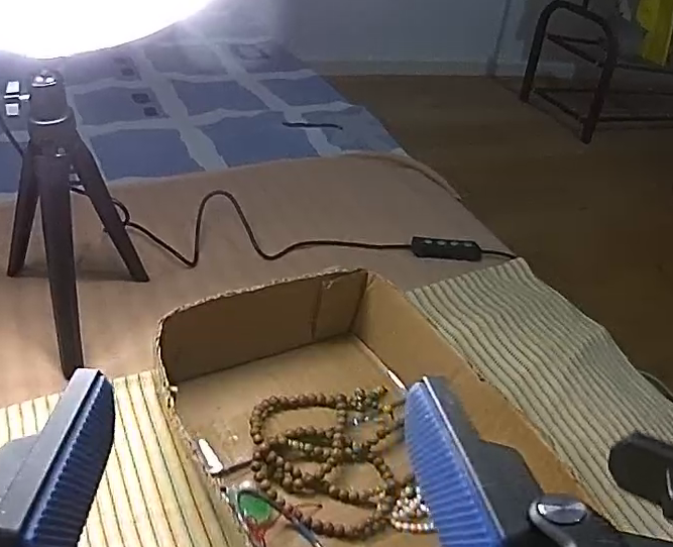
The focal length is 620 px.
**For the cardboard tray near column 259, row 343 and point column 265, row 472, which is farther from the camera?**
the cardboard tray near column 259, row 343

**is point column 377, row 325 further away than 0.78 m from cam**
no

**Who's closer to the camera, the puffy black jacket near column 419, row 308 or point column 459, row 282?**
I can't answer that: there isn't a puffy black jacket in the photo.

